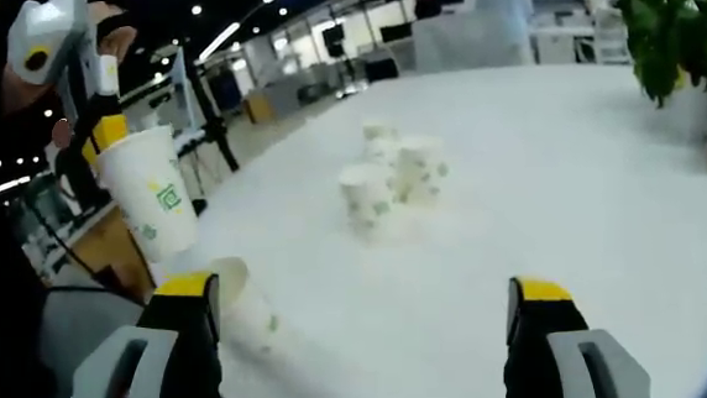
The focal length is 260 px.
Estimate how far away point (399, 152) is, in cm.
31.2
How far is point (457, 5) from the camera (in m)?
2.51
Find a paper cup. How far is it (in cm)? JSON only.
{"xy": [423, 168], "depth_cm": 30.4}
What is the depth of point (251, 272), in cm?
30.5
